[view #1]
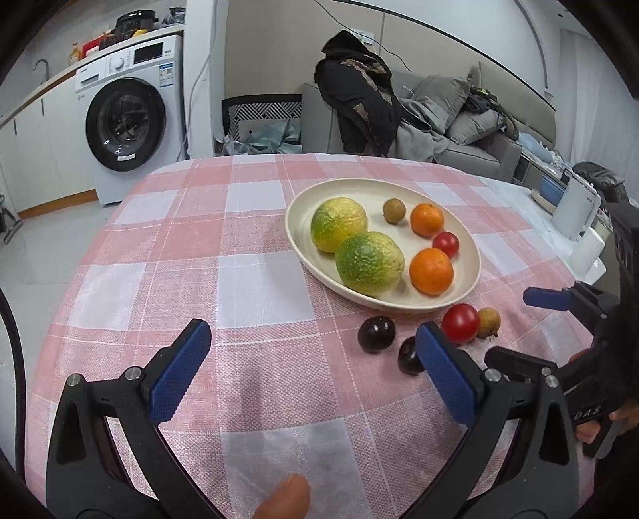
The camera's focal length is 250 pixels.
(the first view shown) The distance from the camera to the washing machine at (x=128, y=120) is 0.959 m.
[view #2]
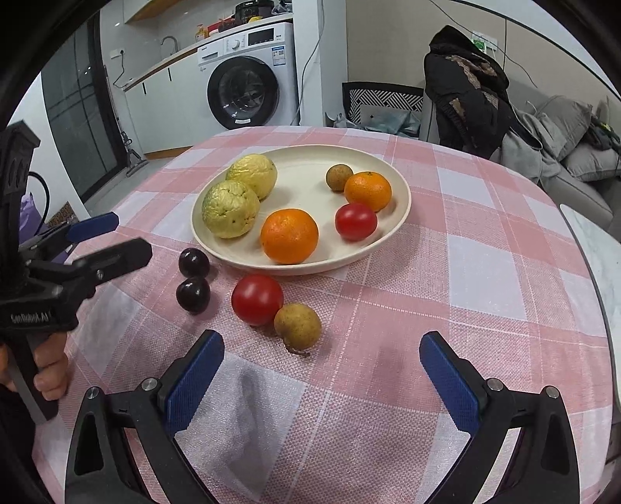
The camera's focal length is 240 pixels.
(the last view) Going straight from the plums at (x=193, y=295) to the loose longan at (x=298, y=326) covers 0.075 m.
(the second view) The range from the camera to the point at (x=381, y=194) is 0.185 m.
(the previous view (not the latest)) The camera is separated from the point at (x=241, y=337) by 0.155 m.
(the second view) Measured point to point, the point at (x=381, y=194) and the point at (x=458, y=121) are 0.704 m apart.
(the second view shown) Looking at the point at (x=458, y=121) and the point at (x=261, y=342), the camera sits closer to the point at (x=261, y=342).
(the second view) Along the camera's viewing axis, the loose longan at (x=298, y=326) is 0.118 m out.
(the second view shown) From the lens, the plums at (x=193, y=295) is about 0.138 m away.
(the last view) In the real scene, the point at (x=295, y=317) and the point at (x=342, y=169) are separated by 0.154 m, point to point.
